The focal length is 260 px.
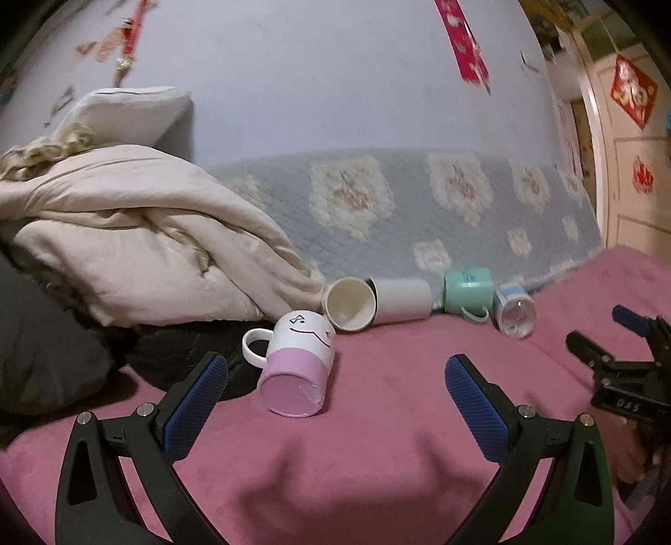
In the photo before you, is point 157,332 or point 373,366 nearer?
point 157,332

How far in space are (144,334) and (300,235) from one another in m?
0.390

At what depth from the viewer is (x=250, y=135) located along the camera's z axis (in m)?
0.581

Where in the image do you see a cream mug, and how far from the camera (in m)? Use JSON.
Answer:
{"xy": [350, 304], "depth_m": 0.410}

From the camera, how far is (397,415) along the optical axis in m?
0.222

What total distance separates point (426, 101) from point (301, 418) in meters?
0.810

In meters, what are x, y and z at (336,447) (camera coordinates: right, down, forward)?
(0.003, 0.144, 0.189)

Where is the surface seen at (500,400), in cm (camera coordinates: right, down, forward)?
(5.8, 4.1, 6.8)

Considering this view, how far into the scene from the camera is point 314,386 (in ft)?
0.709

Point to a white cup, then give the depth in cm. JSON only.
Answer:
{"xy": [403, 300], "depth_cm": 41.3}

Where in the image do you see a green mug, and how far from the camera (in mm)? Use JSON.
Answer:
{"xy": [466, 291], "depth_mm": 419}

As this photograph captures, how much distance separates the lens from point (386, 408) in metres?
0.234

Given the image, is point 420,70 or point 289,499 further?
point 420,70

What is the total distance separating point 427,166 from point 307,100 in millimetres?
363

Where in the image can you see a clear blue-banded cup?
[516,315]

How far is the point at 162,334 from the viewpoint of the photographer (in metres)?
0.224

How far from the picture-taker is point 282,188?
1.791 ft

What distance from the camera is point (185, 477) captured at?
14.3 cm

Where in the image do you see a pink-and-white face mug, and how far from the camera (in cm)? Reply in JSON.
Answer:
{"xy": [298, 369], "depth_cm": 21.8}

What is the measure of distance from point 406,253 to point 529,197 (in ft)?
1.523

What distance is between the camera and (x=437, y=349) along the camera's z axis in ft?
1.118

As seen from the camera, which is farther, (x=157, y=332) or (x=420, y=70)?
(x=420, y=70)

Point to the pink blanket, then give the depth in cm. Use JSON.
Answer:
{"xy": [378, 440], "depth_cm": 19.3}
